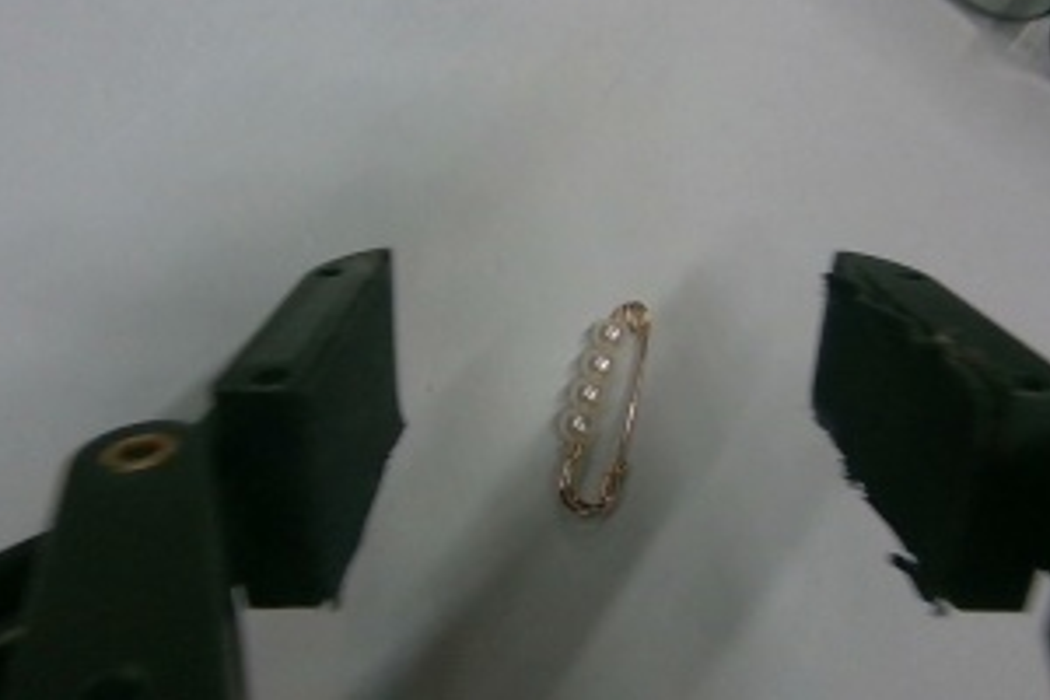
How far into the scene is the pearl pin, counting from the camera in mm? Around 130 mm.
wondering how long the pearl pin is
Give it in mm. Around 36 mm.
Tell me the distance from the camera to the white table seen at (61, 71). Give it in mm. Around 138 mm.
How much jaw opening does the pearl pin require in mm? Around 13 mm.
